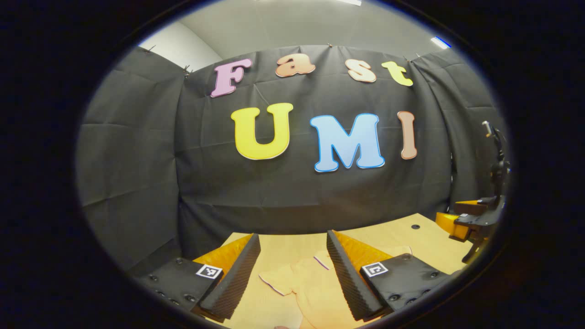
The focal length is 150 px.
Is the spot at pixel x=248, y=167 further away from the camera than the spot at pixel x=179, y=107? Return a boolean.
false
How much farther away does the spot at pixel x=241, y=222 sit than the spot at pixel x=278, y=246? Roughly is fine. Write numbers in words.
one hundred forty-eight millimetres
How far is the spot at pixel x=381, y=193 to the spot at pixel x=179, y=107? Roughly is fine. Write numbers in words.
one thousand seven hundred forty-six millimetres
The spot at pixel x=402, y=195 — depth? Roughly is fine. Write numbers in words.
six hundred ninety millimetres
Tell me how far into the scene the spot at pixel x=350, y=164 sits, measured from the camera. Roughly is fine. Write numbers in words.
seven hundred twenty-seven millimetres
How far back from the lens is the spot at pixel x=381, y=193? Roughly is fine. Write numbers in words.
seven hundred three millimetres
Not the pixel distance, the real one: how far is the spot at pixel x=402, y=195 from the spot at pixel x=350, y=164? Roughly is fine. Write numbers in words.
four hundred twenty-seven millimetres
